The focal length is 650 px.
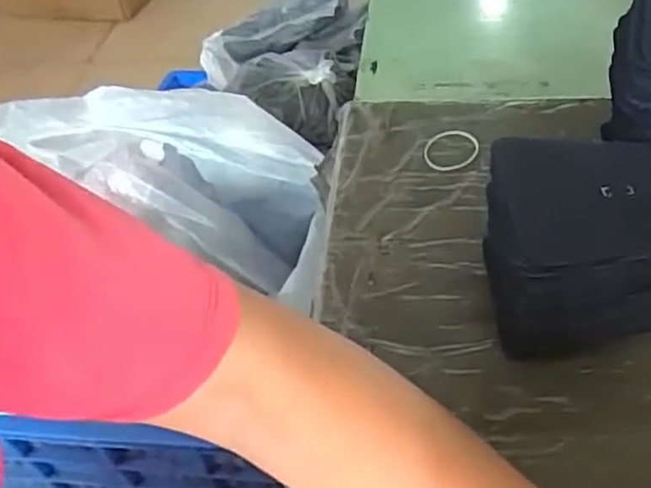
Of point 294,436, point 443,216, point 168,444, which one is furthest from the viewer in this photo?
point 168,444

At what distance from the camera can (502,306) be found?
0.419 metres

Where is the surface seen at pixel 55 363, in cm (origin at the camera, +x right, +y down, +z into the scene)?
(-9.0, 3.9, 25.5)

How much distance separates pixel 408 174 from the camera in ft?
1.892

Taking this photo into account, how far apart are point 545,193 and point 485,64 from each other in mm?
449

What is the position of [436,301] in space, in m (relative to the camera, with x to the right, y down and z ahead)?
(0.084, 0.042, 0.488)

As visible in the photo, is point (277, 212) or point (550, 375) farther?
point (277, 212)

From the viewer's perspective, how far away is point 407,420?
308 millimetres

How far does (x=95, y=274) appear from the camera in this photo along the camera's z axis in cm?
25.3

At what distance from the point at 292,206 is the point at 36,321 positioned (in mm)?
674

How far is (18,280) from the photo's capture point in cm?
23.8

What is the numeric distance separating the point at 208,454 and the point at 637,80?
513 mm

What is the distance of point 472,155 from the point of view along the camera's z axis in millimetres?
581

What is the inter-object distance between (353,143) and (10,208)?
395 mm

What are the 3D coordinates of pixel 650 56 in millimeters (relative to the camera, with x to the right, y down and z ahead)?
(228, -131, 411)

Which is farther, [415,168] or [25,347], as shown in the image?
[415,168]

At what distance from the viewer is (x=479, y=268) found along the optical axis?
1.656 ft

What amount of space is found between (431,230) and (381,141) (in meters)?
0.118

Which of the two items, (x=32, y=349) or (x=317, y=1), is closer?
(x=32, y=349)

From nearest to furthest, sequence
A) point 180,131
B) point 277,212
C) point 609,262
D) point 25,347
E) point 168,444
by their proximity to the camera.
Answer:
point 25,347, point 609,262, point 168,444, point 180,131, point 277,212

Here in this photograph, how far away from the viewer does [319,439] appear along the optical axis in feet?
1.024

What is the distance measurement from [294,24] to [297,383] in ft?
2.700

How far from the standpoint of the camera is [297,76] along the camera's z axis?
0.936 metres
